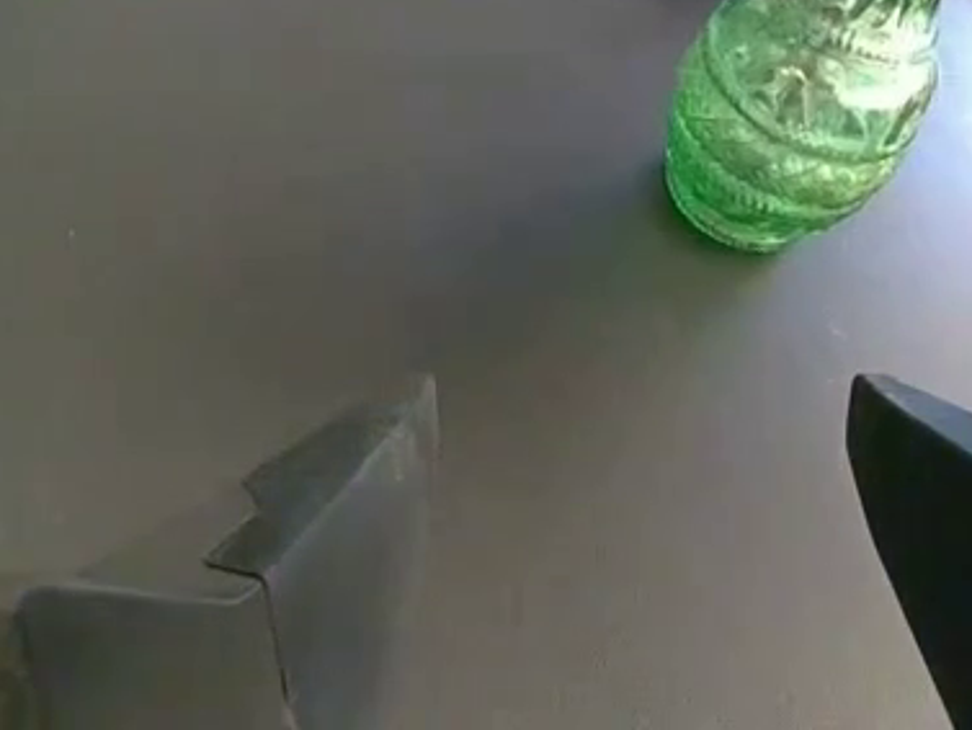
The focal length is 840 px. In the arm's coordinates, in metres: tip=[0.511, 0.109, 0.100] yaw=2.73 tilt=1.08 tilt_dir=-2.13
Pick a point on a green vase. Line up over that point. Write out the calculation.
Green vase: at (803, 88)
Spot straight below the gripper: (511, 634)
Gap right in the image ≈ 0.059 m
Gap up in the image ≈ 0.126 m
Image right, in the arm's axes = (cos(yaw), sin(yaw)) = (cos(2.73), sin(2.73)) = (-0.916, 0.400)
Image up, in the arm's axes = (-sin(yaw), cos(yaw)) = (-0.400, -0.916)
Move = gap right × image right + gap up × image up = 0.059 × (-0.916, 0.400) + 0.126 × (-0.400, -0.916) = (-0.104, -0.092) m
Target = tip + move = (0.511, 0.109) + (-0.104, -0.092) = (0.407, 0.017) m
Distance to move = √((-0.104)² + (-0.092)²) = 0.139 m
Lined up before moving (within 0.02 m)? 0.139 ≥ 0.02, so no
